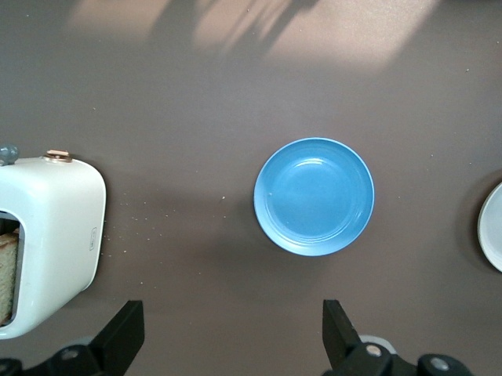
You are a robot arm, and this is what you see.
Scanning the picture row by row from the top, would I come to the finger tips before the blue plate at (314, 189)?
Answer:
no
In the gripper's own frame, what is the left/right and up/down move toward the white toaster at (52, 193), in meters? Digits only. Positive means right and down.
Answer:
[-0.237, -0.041]
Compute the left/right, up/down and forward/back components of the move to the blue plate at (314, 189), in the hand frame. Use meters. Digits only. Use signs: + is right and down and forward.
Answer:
[+0.113, -0.034, +0.355]
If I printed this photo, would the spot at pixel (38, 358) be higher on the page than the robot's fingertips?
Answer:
no
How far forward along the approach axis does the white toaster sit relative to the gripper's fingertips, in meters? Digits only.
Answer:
0.211
